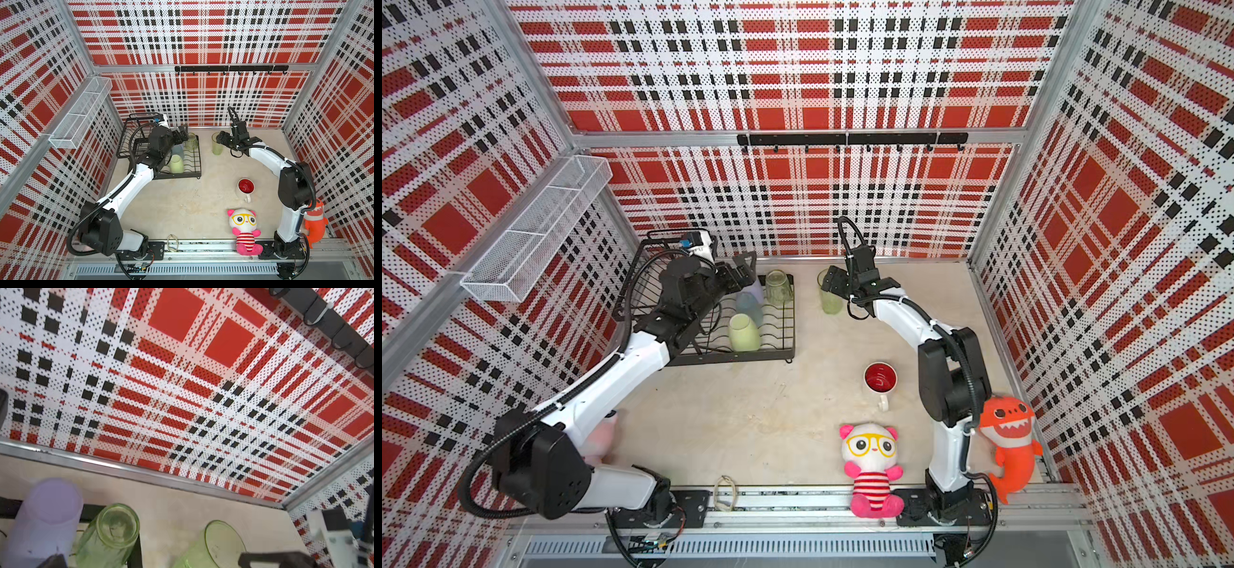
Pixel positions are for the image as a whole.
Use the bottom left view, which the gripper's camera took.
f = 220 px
Q1. Would moving the gripper 4.6 cm in its pointing direction leave it still before the lavender cup at pixel <46, 529>?
A: Yes
B: No
A1. A

Q2. sideways move needed to align with the lavender cup at pixel <46, 529>?
A: 13.2 cm right
B: 13.2 cm left
A2. B

